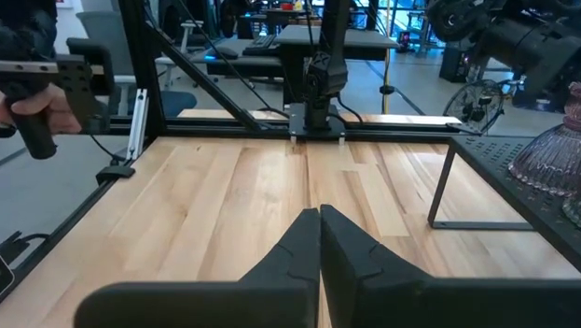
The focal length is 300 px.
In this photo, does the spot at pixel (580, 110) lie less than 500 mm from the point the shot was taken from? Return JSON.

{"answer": true}

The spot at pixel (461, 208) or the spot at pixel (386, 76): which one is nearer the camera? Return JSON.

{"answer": "spot at pixel (461, 208)"}

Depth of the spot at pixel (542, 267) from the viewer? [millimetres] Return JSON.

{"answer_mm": 375}

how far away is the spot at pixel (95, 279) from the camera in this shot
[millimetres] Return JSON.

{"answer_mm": 342}

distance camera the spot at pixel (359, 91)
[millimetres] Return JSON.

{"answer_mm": 3913}

